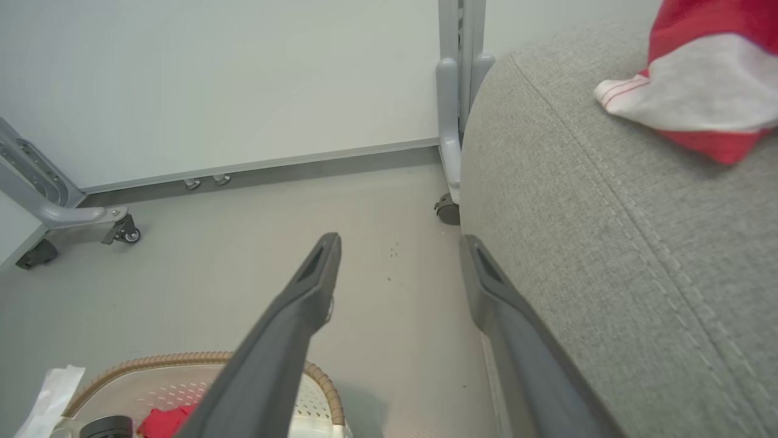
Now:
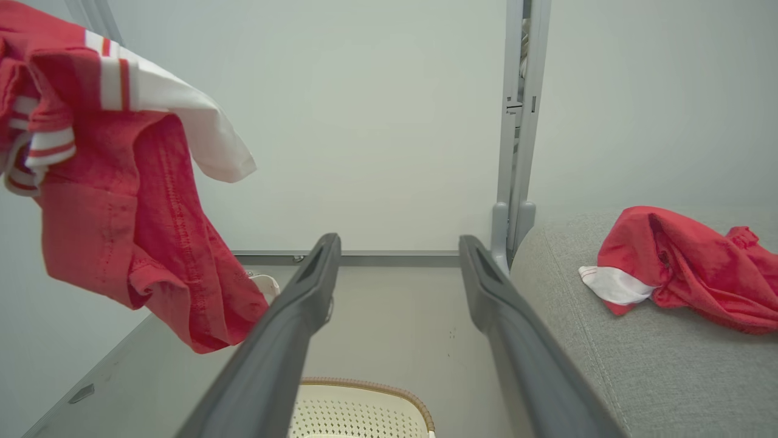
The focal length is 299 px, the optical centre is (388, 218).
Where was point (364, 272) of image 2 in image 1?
[282, 190]
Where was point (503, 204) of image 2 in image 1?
[450, 62]
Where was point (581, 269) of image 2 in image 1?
[600, 89]
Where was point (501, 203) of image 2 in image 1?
[447, 60]
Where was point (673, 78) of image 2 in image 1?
out of view
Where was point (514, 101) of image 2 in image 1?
out of view
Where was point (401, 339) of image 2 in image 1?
hidden
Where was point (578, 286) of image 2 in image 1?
[597, 124]
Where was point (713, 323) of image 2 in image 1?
out of view
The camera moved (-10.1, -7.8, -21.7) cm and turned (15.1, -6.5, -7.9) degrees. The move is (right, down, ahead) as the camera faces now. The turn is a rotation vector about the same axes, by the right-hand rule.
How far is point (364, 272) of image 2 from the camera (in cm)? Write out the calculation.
In image 1: (282, 190)
Lens distortion: small
With the camera's turn undone = (282, 190) rotated by (-15.1, 6.5, 7.9) degrees = (318, 257)
Parallax in x = 318 - 364 = -46 px
Pixels from centre = 318 - 388 = -70 px
Depth = (focal length * move right - pixels from centre * move ahead) / parallax = (299 * (-10.1) - (-70) * (-21.7)) / (-46) = (-3019.9 - 1519) / (-46) = -4538.9 / (-46) = 98.7 cm
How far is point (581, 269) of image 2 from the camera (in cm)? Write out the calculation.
In image 1: (600, 89)
Lens distortion: small
With the camera's turn undone = (600, 89) rotated by (-15.1, 6.5, 7.9) degrees = (650, 200)
Parallax in x = 650 - 581 = 69 px
Pixels from centre = 650 - 388 = 262 px
Depth = (focal length * move right - pixels from centre * move ahead) / parallax = (299 * (-10.1) - 262 * (-21.7)) / 69 = (-3019.9 - (-5685.4)) / 69 = 2665.5 / 69 = 38.6 cm
